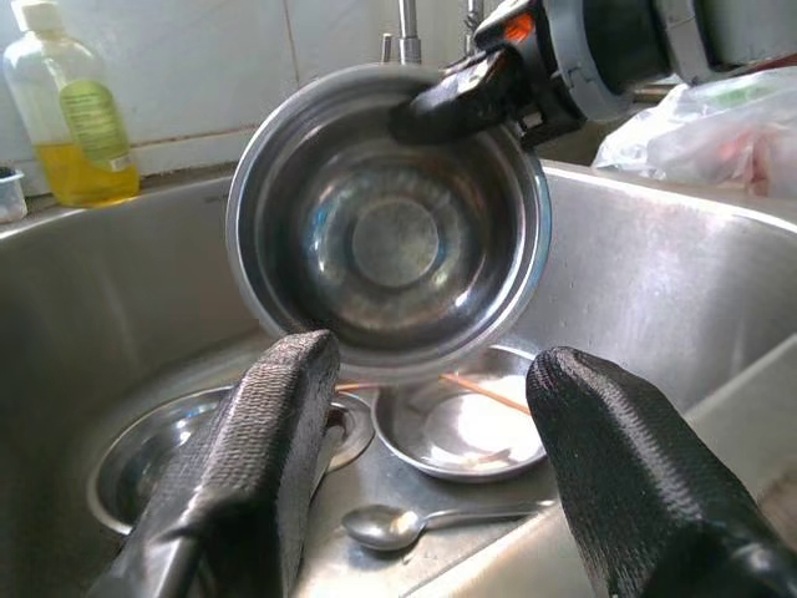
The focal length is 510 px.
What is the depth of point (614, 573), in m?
0.069
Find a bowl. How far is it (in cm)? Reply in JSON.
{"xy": [392, 237], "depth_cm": 30.3}
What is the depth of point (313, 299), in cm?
29.8
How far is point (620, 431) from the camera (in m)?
0.070
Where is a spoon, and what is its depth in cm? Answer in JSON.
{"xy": [401, 522], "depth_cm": 35.4}
